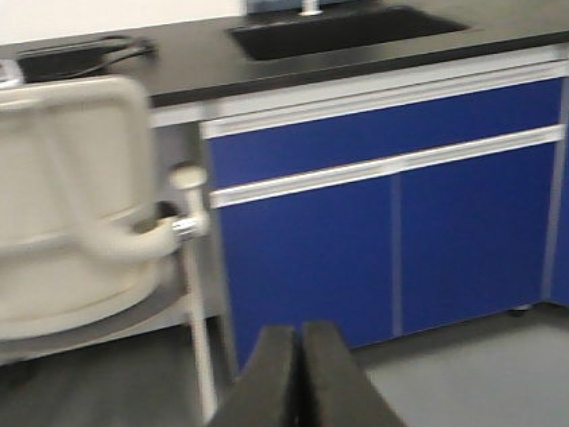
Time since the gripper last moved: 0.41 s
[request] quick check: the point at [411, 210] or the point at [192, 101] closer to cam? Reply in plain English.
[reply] the point at [192, 101]
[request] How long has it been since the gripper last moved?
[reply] It has been 0.41 s since the gripper last moved.
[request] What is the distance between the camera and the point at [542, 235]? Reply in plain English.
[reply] The camera is 1.57 metres from the point at [542, 235].
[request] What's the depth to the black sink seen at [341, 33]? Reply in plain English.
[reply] About 1.66 metres.
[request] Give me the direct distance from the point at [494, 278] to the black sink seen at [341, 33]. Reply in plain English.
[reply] Roughly 0.71 metres.
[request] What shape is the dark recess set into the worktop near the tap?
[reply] It is roughly rectangular.
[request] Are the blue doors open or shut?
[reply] They are shut.
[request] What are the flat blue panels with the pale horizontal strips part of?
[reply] They are the fronts of a cabinet.
